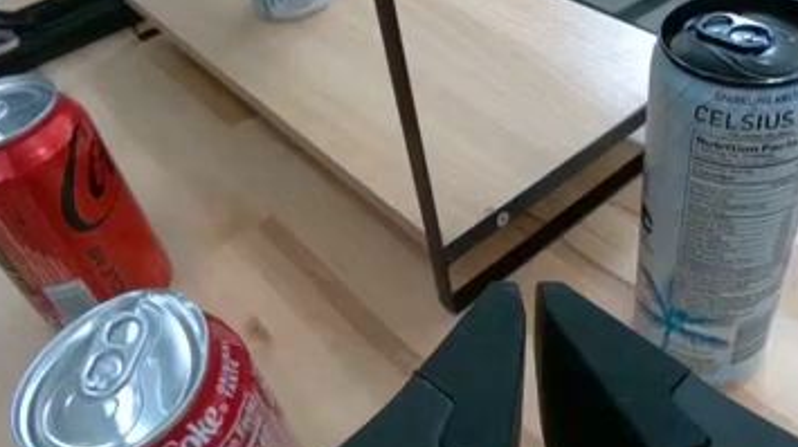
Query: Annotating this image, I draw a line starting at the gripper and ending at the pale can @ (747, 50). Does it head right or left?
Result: right
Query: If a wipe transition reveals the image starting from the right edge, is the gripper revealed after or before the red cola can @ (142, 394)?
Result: before
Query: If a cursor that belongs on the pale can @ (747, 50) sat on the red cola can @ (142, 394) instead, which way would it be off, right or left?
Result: left
